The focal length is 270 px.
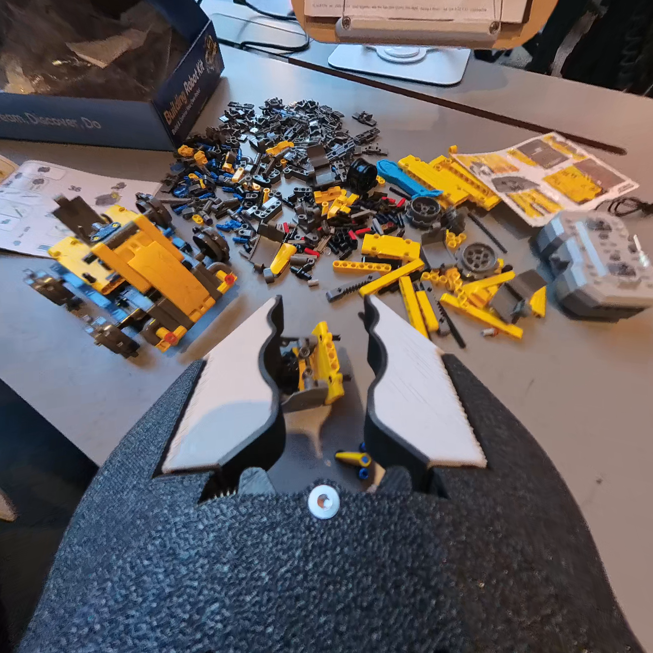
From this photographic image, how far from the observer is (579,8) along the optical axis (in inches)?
47.80

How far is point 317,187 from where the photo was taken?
1.011ft

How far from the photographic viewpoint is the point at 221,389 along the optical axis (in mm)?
80

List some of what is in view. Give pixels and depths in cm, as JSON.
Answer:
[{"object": "partly built yellow vehicle", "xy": [141, 268], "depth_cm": 18.6}, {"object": "instruction booklet", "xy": [21, 205], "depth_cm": 29.7}, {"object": "dark box", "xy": [106, 116], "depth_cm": 32.8}, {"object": "grey table", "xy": [530, 406], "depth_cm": 20.8}, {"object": "grey controller", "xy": [600, 265], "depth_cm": 22.4}, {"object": "sticker sheet", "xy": [544, 177], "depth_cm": 33.1}]

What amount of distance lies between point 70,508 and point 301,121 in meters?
0.507

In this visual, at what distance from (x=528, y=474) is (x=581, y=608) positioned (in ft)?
0.071

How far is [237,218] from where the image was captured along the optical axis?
0.967ft

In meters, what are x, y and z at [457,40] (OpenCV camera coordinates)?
(0.175, -0.381, 0.366)

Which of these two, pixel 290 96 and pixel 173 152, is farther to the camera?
pixel 290 96

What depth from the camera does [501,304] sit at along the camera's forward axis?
0.236 meters

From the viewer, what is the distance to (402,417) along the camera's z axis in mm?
73

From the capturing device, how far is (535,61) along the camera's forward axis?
149.3 cm

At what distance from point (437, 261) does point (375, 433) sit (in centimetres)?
22.8

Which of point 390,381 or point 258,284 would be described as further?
point 258,284

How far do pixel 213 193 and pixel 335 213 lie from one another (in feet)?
0.478

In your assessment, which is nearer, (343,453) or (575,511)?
(575,511)

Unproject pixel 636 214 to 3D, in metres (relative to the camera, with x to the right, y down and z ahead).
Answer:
(0.340, -0.123, 0.301)

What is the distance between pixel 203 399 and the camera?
7.7 centimetres
